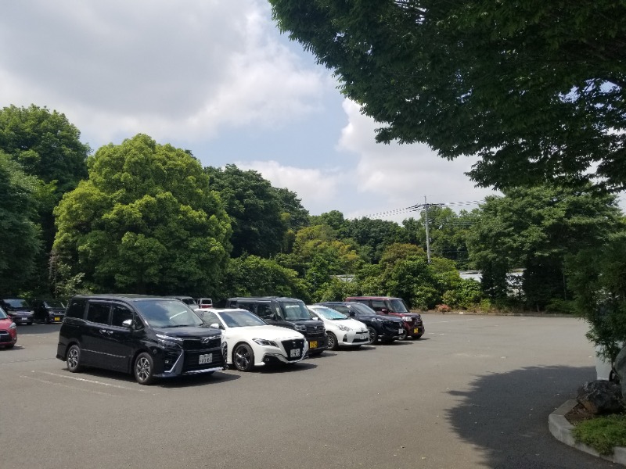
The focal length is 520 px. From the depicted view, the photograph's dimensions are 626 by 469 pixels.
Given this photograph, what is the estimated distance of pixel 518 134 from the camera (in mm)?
8047

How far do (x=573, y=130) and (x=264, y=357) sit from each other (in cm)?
796

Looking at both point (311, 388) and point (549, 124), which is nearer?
point (549, 124)

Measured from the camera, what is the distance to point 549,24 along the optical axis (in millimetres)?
5520

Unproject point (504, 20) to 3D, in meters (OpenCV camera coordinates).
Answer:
(1.93, -2.16, 5.27)

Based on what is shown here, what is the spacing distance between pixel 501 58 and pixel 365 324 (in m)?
14.2

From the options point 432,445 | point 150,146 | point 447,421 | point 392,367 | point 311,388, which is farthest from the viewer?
point 150,146

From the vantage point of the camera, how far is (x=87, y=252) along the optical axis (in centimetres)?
3228

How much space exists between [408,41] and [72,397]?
26.2 feet

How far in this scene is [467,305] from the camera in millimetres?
41094

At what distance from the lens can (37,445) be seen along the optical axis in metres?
6.29

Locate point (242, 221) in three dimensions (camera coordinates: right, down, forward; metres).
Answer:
(-6.88, -1.27, 51.31)

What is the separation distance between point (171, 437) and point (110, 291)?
2957 cm

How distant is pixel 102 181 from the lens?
32938 mm

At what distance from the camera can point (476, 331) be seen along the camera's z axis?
2470 cm

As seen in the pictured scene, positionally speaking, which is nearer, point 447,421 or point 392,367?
point 447,421

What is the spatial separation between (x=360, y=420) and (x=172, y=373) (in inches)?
172

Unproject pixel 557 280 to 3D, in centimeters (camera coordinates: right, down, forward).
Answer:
(1779, 333, 3800)

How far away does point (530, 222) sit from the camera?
36312 millimetres

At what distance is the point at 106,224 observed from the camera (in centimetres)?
3209

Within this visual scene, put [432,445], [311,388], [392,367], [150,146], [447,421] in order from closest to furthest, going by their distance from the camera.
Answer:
[432,445] → [447,421] → [311,388] → [392,367] → [150,146]

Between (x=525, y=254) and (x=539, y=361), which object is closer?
(x=539, y=361)

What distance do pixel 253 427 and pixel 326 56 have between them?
5.33m
